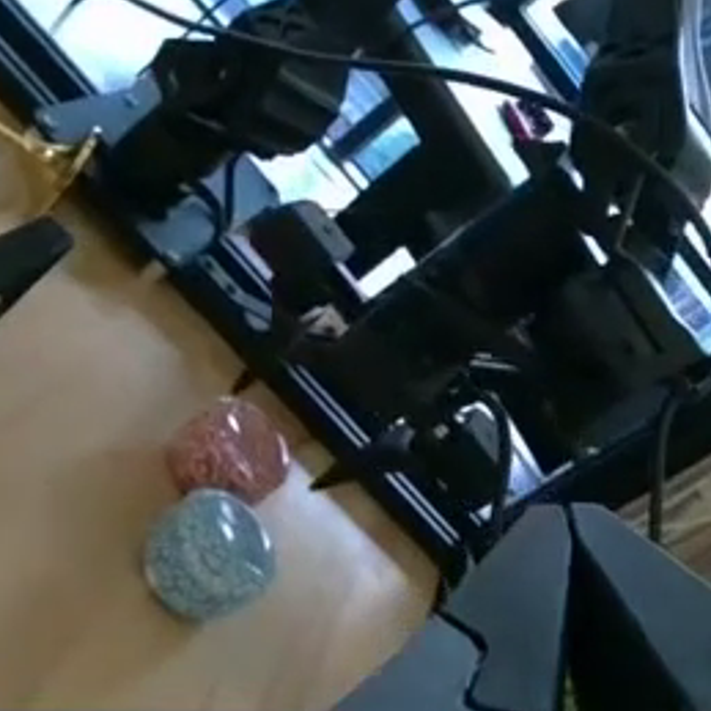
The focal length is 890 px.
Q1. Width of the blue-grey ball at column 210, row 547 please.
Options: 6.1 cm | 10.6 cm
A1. 6.1 cm

